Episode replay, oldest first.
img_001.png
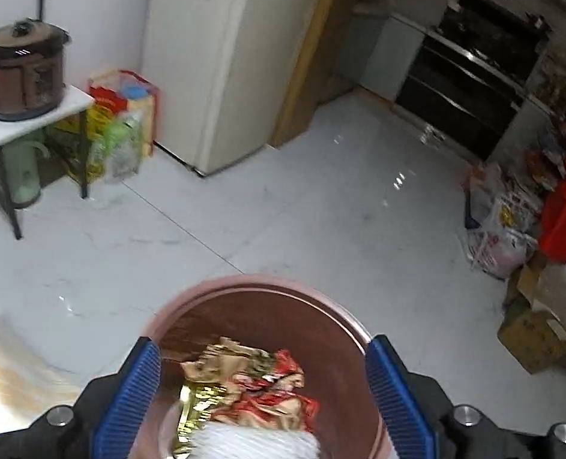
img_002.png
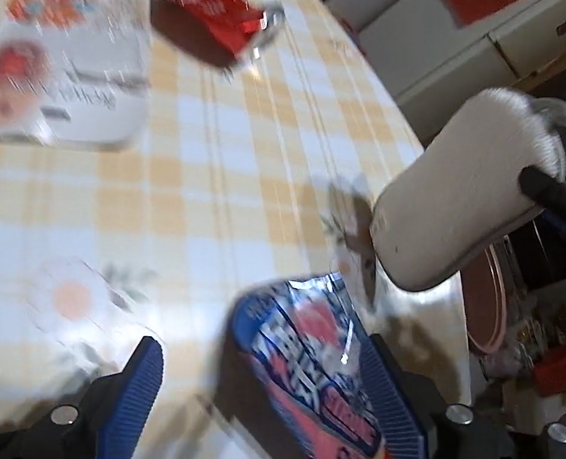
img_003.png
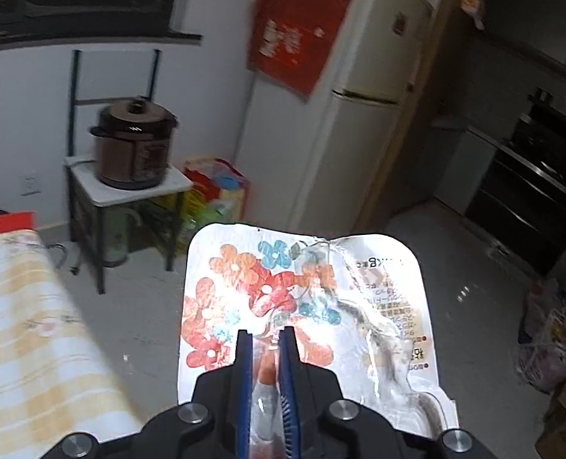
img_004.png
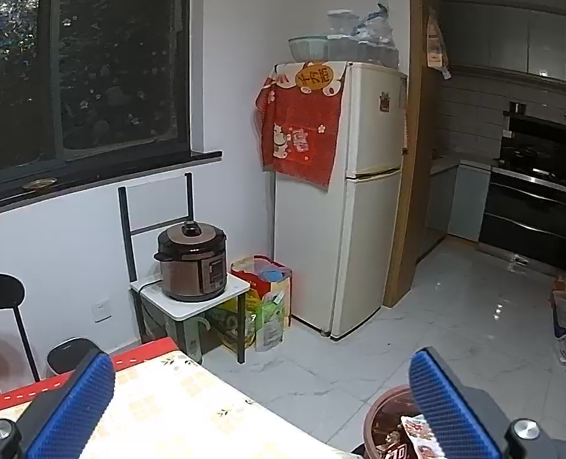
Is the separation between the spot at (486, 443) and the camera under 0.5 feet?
Yes.
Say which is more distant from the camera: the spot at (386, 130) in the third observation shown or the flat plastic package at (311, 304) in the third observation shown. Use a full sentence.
The spot at (386, 130) in the third observation shown is deeper.
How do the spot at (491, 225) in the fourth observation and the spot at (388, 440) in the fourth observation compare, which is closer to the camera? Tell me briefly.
the spot at (388, 440) in the fourth observation
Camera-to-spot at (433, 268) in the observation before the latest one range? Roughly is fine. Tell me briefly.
Roughly 7 feet.
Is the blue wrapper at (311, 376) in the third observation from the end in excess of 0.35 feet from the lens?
Yes.
